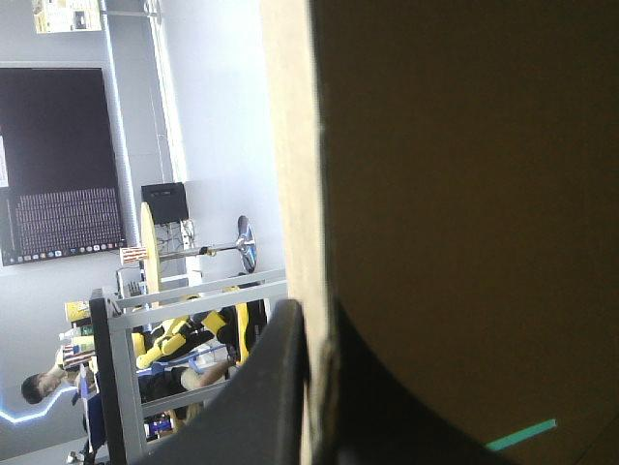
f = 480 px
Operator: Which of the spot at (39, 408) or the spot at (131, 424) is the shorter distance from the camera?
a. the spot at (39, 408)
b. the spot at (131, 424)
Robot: b.
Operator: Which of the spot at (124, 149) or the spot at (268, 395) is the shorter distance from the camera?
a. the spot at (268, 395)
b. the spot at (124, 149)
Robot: a.
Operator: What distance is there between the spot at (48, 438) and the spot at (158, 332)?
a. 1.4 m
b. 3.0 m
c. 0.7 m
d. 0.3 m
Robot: a.
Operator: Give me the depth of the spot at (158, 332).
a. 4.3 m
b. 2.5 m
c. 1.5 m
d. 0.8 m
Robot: a.
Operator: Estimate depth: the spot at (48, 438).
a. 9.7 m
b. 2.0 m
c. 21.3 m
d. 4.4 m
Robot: d.
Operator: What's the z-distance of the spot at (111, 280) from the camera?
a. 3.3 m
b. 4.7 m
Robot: b.
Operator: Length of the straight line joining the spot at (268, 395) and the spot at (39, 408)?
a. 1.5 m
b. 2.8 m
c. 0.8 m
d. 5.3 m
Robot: d.
